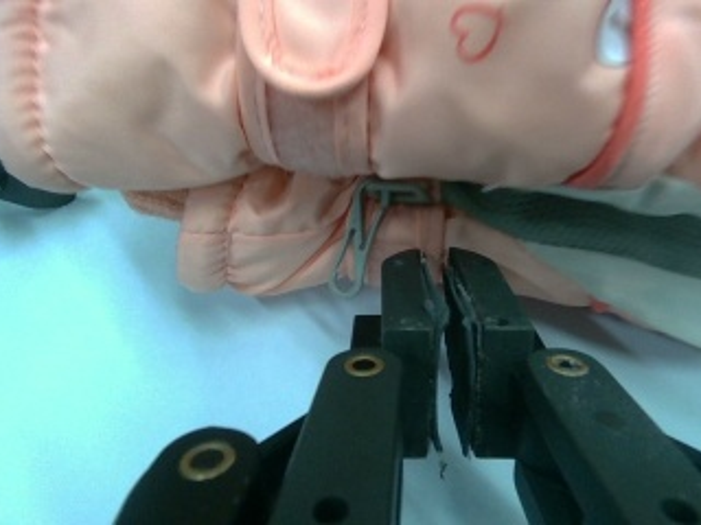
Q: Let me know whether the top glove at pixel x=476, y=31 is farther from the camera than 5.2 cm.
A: yes
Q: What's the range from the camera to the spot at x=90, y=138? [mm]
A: 76 mm
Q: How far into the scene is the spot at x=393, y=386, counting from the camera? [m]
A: 0.063 m
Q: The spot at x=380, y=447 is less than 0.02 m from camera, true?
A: no
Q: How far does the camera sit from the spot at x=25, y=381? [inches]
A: 5.6 in
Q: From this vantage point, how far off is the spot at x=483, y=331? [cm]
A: 7.1 cm
